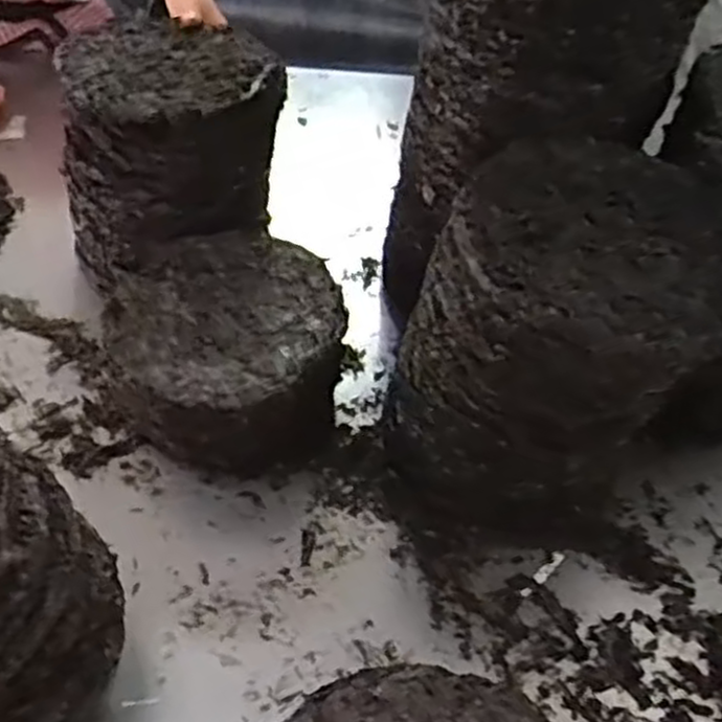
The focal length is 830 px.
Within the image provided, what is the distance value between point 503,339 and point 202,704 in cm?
33.6

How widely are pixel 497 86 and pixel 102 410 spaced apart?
1.460 feet

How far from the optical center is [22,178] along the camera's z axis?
99.9 centimetres

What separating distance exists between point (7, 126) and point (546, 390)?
0.817 metres

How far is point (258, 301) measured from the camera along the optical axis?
0.712m

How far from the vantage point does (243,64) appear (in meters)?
0.747

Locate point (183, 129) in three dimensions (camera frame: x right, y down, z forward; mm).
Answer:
(-148, -193, 688)

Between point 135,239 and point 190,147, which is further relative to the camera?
point 135,239

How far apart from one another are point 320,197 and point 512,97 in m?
0.434

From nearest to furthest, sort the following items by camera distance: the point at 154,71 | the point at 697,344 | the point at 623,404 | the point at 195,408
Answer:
the point at 697,344 → the point at 623,404 → the point at 195,408 → the point at 154,71

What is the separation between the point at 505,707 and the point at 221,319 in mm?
377

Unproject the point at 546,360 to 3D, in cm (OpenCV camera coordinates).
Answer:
(11.9, 0.0, 54.2)

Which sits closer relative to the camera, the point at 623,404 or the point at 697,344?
the point at 697,344

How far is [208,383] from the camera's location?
653 millimetres

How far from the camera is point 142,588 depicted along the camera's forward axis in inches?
25.47

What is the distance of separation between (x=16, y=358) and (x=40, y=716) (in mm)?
400

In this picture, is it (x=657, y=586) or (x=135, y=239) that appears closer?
(x=657, y=586)

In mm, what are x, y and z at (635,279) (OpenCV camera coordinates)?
(174, -51, 538)

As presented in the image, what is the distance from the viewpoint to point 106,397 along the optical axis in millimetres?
771

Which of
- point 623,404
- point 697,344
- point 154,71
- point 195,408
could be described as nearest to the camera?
point 697,344

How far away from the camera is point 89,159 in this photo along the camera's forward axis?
2.424ft

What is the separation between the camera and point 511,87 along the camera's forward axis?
2.000 ft

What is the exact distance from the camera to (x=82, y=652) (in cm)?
51.7
